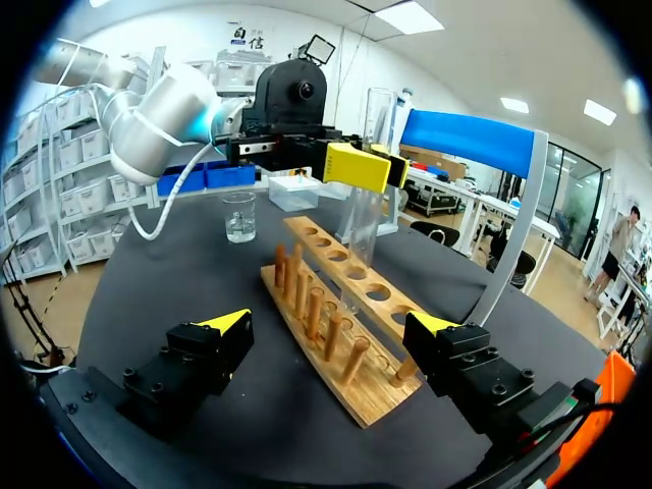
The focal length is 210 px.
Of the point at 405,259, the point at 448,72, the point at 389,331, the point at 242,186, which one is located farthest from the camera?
the point at 448,72

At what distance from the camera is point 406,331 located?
10.1cm

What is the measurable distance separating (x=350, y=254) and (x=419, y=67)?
422.4 cm

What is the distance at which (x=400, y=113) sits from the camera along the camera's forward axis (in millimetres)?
284

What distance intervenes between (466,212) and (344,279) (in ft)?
5.879

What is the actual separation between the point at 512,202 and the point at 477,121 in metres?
1.765

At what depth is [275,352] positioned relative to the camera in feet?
0.627

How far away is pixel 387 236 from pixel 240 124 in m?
0.367

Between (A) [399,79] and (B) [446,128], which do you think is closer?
(B) [446,128]

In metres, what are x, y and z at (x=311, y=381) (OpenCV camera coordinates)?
(-0.018, 0.133, 0.167)

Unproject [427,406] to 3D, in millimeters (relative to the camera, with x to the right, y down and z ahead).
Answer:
(91, 158, 139)

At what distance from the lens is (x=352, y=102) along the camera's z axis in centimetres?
242.6

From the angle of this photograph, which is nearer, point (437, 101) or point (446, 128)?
point (446, 128)

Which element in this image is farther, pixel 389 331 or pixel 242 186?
pixel 242 186

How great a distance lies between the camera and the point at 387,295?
0.166 metres

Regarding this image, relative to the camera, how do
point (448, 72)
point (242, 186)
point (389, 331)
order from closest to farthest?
point (389, 331) < point (242, 186) < point (448, 72)

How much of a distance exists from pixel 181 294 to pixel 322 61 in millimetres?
1909

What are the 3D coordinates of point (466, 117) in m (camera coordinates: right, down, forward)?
(0.192, -0.171, 0.224)

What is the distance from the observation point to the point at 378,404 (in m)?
0.135

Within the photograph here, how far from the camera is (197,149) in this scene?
5.737ft

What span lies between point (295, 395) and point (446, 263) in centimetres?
36.2

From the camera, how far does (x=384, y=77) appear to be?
8.116ft

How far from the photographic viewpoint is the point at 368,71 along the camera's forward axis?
7.557 ft
